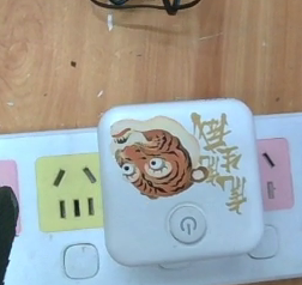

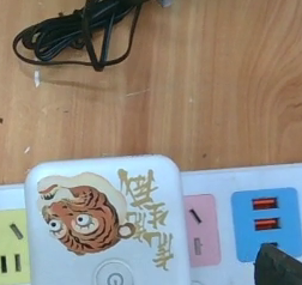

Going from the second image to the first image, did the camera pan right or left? left
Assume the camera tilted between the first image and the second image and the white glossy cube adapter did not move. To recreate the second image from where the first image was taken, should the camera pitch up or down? up
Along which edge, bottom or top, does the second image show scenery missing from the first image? top
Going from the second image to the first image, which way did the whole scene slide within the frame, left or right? right
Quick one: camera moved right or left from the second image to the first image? left
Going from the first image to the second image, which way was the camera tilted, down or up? up
